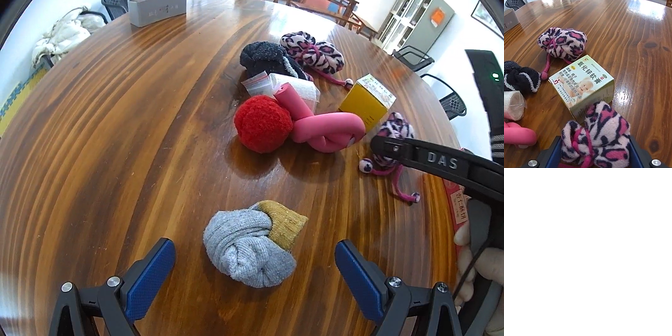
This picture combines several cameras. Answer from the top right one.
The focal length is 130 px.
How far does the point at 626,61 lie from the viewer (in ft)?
0.604

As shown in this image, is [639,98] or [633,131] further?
[639,98]

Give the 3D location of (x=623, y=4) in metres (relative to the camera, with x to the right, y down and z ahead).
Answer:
(0.105, -0.253, 0.326)

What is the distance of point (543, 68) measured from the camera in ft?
0.645

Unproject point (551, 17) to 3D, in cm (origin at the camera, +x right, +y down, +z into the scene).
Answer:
(-10.4, -19.3, 31.7)

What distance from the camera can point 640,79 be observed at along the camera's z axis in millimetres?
163

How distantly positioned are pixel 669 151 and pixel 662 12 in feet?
1.242

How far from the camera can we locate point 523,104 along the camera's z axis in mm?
150

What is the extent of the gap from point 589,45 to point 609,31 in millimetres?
58

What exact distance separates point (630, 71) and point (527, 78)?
143 millimetres

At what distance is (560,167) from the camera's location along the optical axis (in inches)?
4.40

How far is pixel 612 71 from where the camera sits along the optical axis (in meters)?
0.176

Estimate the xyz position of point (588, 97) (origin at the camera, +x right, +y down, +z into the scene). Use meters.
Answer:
(0.000, 0.012, 0.108)

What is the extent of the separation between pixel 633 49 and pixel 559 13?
0.255m

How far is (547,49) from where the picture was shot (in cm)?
19.5

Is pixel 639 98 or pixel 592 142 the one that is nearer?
pixel 592 142

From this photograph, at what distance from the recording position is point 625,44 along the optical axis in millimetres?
208

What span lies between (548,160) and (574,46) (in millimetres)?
143

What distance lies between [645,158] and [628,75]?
11.8 centimetres

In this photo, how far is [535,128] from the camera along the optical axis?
0.142 meters

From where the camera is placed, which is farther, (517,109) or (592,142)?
(517,109)

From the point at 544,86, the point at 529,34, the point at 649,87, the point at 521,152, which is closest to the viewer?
the point at 521,152

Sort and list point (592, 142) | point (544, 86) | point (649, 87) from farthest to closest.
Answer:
point (544, 86), point (649, 87), point (592, 142)
